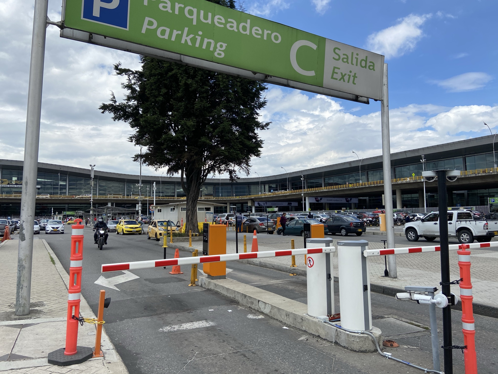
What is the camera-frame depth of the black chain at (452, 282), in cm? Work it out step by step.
Edges: (439, 284), (462, 280)
Actual span across the view ≈ 23.4 cm
Apparent span = sqrt((462 - 439)^2 + (284 - 280)^2) = 23 px
Focal length ≈ 350 px
Distance from the camera = focal length * actual span / apparent span = 350 * 23.4 / 23 = 356.1 cm
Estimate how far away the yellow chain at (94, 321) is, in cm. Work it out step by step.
Edges: (82, 320), (105, 322)
Actual span across the view ≈ 26.3 cm
Apparent span = sqrt((105 - 82)^2 + (322 - 320)^2) = 23 px
Distance from the camera = focal length * actual span / apparent span = 350 * 26.3 / 23 = 400.2 cm
